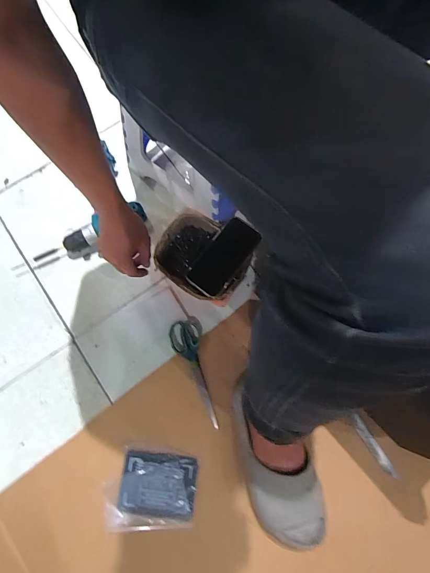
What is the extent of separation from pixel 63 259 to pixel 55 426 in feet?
1.13

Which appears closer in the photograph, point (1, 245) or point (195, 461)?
point (195, 461)

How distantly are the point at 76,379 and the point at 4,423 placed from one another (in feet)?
0.52

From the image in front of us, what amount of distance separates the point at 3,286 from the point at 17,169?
0.29 m

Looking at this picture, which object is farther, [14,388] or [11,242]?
[11,242]

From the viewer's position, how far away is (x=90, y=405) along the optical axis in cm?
61.6

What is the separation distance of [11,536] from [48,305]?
1.378ft

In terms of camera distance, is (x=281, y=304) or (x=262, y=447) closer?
(x=281, y=304)

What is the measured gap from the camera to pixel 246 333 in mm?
647

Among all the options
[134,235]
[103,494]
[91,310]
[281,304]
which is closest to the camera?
[281,304]

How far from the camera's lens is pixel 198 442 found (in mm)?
603

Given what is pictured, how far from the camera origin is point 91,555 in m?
0.55

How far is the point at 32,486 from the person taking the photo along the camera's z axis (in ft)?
1.90

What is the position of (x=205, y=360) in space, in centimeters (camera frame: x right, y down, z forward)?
(-2.0, 15.3, 64.4)

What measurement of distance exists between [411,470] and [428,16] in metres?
0.73

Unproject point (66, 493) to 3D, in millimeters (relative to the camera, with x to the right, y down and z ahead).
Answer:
(-273, 380, 571)

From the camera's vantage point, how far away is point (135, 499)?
57.1 cm

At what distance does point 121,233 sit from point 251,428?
406mm

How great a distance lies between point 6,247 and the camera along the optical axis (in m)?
0.70

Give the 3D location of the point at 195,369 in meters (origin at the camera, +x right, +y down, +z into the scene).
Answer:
(-0.040, 0.169, 0.630)

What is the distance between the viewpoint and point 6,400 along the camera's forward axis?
2.029 ft

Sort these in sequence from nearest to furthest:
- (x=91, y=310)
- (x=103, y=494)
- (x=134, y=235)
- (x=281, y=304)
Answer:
(x=281, y=304), (x=134, y=235), (x=103, y=494), (x=91, y=310)

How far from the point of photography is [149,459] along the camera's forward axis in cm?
59.2
